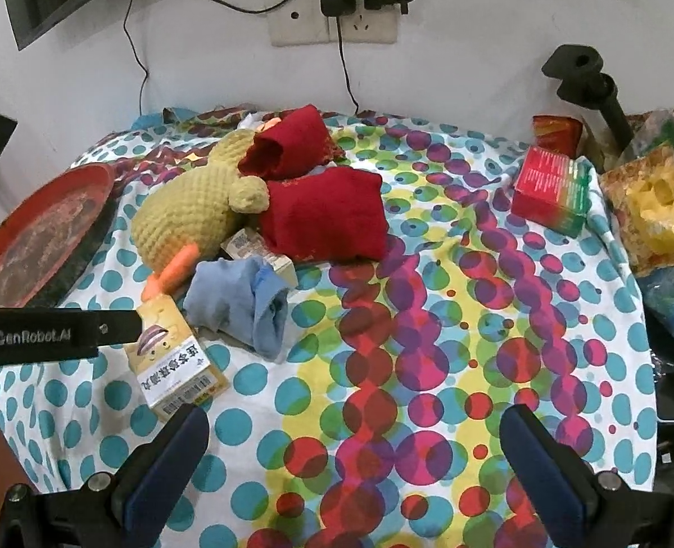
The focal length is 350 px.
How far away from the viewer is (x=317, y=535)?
0.150m

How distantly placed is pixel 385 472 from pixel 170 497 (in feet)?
0.439

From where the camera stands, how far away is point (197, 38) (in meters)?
0.415

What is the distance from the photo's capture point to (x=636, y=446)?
0.148m

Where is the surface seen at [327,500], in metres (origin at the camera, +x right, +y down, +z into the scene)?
(-0.007, 0.124, 0.163)

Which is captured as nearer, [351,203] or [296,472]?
[296,472]

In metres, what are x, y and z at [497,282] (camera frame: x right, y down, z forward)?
(0.124, 0.004, 0.250)

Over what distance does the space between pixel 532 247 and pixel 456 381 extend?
0.151 m

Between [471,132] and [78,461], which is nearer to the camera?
[78,461]

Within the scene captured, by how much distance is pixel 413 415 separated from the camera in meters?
0.192

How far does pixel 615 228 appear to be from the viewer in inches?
9.99

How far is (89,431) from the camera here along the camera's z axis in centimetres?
19.7

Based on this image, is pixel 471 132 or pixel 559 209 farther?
pixel 471 132

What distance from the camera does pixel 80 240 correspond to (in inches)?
11.51

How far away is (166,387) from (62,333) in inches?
3.87

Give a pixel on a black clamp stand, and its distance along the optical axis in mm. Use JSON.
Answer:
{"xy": [586, 77], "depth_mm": 243}

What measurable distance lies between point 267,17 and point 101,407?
19.06 inches

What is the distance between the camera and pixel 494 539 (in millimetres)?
134

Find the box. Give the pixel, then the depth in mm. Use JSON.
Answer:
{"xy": [176, 359], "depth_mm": 199}
